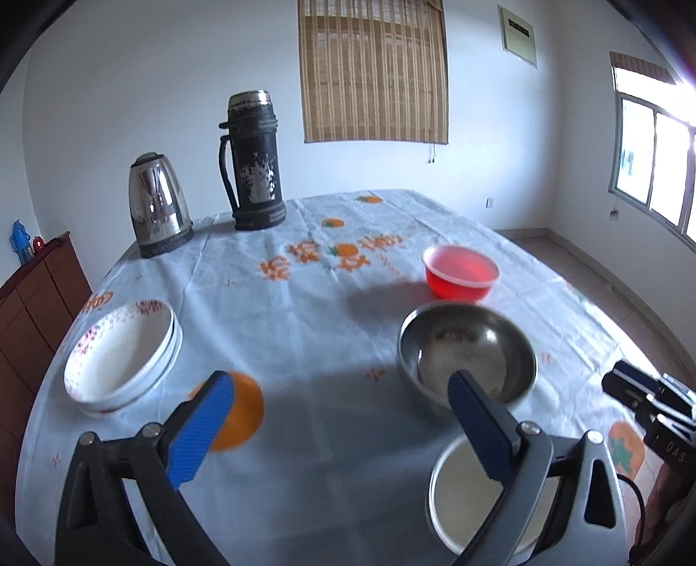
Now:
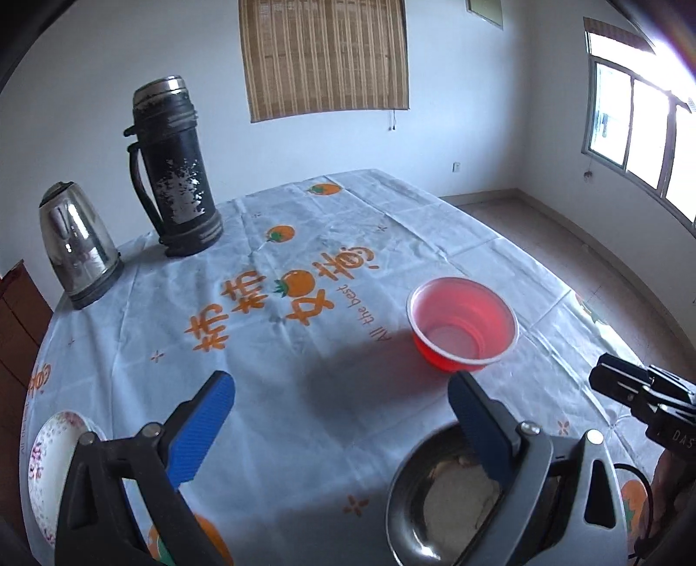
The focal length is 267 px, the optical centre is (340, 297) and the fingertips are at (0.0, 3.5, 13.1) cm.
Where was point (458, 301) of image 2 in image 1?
[461, 263]
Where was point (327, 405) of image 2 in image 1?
[361, 313]
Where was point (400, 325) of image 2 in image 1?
[418, 279]
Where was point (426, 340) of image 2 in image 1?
[436, 272]
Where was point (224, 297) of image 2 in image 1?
[288, 253]
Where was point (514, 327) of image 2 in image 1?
[499, 274]
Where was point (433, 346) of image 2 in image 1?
[441, 275]
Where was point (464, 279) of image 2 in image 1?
[466, 249]
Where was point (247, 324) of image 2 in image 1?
[305, 268]
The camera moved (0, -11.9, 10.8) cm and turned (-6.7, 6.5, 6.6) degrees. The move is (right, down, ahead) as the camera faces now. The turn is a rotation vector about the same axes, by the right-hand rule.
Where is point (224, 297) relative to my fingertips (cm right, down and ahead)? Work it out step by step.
Match in image 1: (288, 253)
Lens distortion: small
With the camera's turn undone = (288, 253) rotated by (6.7, -6.5, -6.6) degrees = (247, 227)
Shift in y = 227 - 297 = -70 px
Pixels from centre = 227 - 297 = -70 px
Depth = (focal length × move down - pixels from centre × move ahead) / shift = (267 × (-11.9) - (-70) × 10.8) / (-70) = (-3177.3 - (-756)) / (-70) = -2421.3 / (-70) = 34.6 cm
Right of the camera ≈ -16.1 cm
Down from the camera ≈ 0.0 cm
From the fingertips = (right, down, depth) - fingertips = (-16.1, 0.0, 34.6) - (0.0, 3.5, 13.1) = (-16.1, -3.5, 21.5) cm
Would closing now pinch that exact spot? no
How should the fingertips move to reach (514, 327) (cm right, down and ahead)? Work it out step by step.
Match in image 1: (499, 274)
Lens distortion: too large to triangulate
Estimated depth ≈ 21.8 cm
Right of the camera ≈ 16.9 cm
Down from the camera ≈ 2.9 cm
From the fingertips = (right, down, depth) - fingertips = (16.9, 2.9, 21.8) - (0.0, 3.5, 13.1) = (16.9, -0.6, 8.7) cm
Would closing now pinch that exact spot? no
